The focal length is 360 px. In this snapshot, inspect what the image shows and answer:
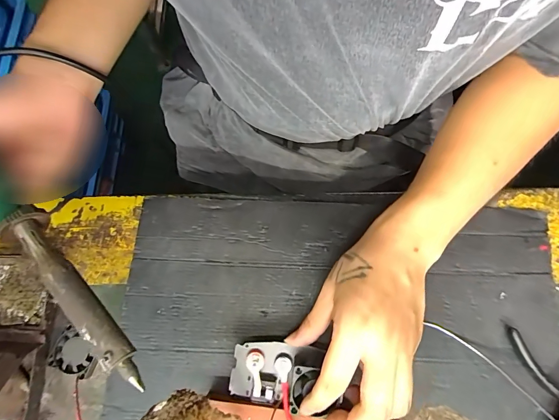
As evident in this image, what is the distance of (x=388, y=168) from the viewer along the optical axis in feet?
1.390

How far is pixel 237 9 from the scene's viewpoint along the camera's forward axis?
21.9 centimetres

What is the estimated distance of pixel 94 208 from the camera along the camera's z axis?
37.5cm

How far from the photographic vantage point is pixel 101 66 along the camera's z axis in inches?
12.99

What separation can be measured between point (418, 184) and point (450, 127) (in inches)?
2.49

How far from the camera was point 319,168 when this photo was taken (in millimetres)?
408

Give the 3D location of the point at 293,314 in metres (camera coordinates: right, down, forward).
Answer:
(0.014, 0.100, 0.345)

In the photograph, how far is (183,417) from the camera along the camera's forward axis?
0.254m

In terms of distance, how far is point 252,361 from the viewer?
310mm

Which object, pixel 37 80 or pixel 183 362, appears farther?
pixel 183 362

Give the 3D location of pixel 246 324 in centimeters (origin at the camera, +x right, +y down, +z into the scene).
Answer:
(-3.2, 10.9, 34.3)

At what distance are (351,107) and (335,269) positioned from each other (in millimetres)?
143

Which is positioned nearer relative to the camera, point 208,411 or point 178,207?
point 208,411

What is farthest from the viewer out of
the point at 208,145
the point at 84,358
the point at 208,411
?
the point at 208,145

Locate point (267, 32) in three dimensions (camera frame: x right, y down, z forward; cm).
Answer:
(-0.8, -11.9, 23.6)

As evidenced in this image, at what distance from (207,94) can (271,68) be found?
0.176 m

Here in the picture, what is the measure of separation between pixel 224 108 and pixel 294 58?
17.9cm

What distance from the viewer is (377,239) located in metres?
0.286

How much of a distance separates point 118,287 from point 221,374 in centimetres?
13.1

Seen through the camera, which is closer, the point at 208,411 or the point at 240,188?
the point at 208,411

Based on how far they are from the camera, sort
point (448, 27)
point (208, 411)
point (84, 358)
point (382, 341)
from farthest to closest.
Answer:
1. point (84, 358)
2. point (208, 411)
3. point (382, 341)
4. point (448, 27)

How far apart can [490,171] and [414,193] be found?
6.3 centimetres

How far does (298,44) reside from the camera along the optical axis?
0.250m
